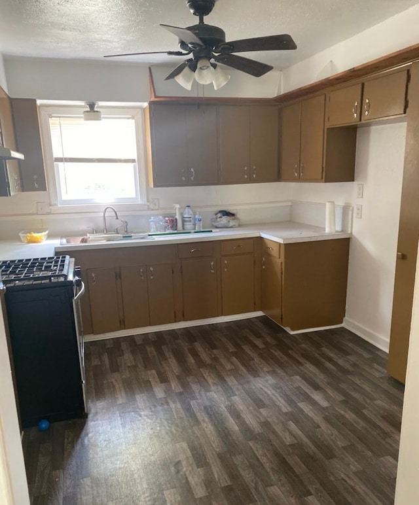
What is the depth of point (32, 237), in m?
3.488
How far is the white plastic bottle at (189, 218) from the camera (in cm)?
402.3
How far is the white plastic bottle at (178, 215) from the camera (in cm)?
399.8
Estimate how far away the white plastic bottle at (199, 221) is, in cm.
402.3
